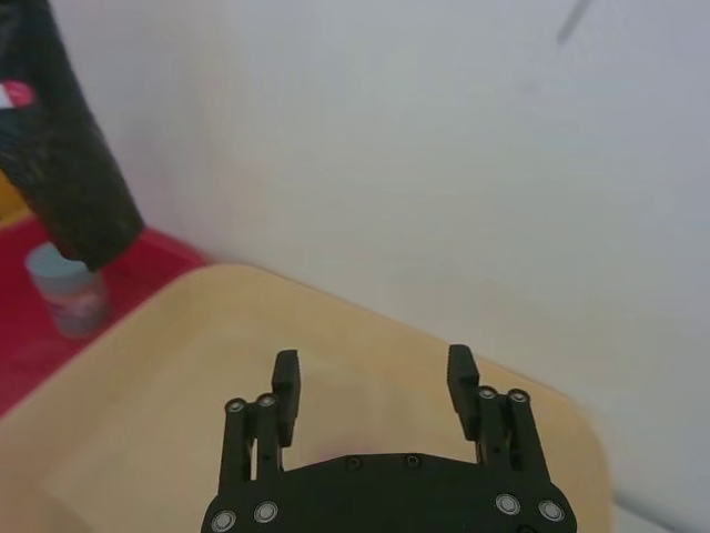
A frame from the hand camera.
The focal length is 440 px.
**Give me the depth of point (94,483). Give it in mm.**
301 mm

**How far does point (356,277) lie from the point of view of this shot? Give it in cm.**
35.8 cm

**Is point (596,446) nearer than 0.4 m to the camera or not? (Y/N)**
Y

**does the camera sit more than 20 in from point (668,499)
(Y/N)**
N

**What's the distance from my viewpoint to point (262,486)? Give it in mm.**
106 mm

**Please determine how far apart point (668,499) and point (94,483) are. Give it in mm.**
424 mm

